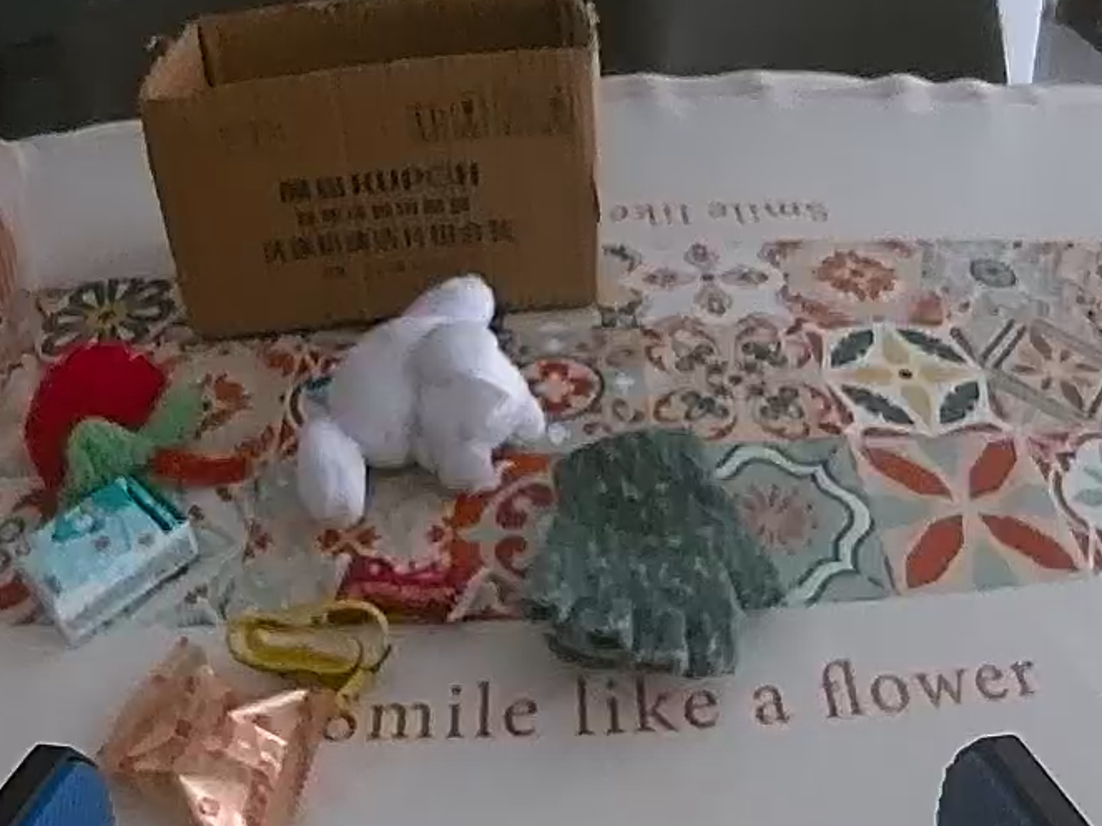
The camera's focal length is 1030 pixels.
Q: Locate a white plush toy and estimate the distance from the camera (millimetres). Return JSON.
A: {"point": [418, 403], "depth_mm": 445}
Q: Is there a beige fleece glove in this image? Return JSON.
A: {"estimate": false}
Q: tissue pack visible? Return JSON.
A: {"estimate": true}
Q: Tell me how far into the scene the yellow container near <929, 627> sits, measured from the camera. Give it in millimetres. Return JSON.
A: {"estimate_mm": null}
Q: Locate the green knitted glove with one point. Return JSON.
A: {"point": [644, 552]}
